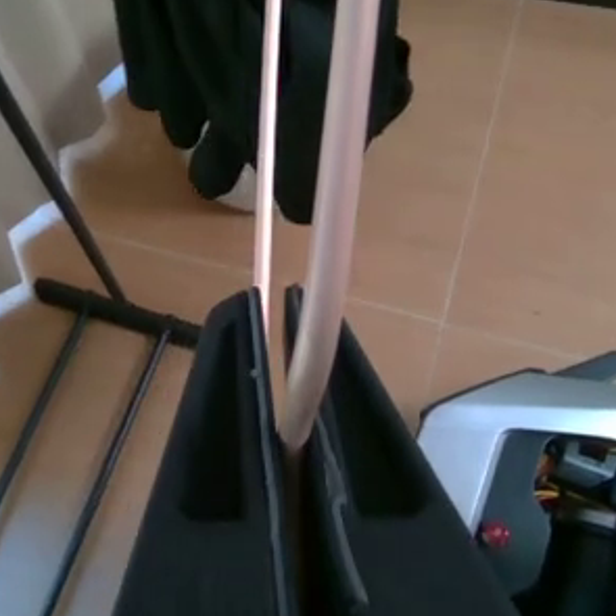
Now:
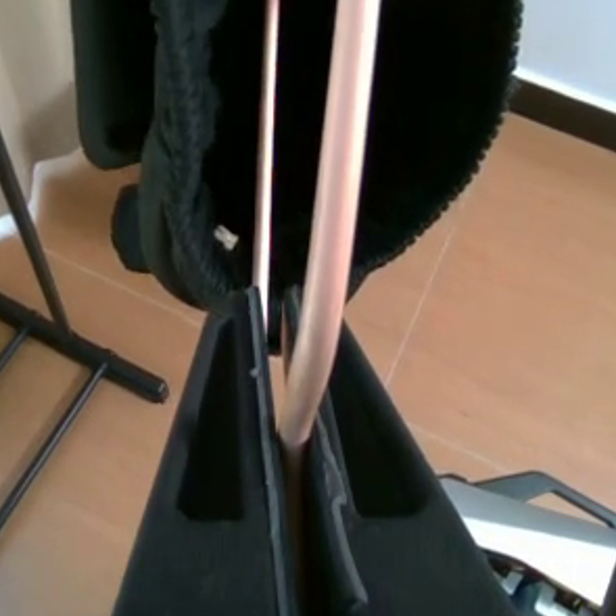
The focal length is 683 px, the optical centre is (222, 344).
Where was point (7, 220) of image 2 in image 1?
[48, 209]
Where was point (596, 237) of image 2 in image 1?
out of view
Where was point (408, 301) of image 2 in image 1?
[455, 211]
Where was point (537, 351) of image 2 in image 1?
[599, 235]
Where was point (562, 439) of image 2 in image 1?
out of view
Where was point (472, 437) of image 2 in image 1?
[546, 333]
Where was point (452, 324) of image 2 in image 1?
[505, 225]
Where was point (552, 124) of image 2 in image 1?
[576, 0]
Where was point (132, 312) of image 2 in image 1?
[184, 275]
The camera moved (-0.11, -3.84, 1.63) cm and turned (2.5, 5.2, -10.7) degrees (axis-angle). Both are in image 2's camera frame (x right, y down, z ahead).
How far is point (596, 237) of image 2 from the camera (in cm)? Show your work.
Match in image 1: out of view, so can't triangulate
Depth by eye: about 142.0 cm
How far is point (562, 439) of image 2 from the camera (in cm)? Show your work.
Match in image 1: out of view, so can't triangulate
Depth by eye: about 121.8 cm
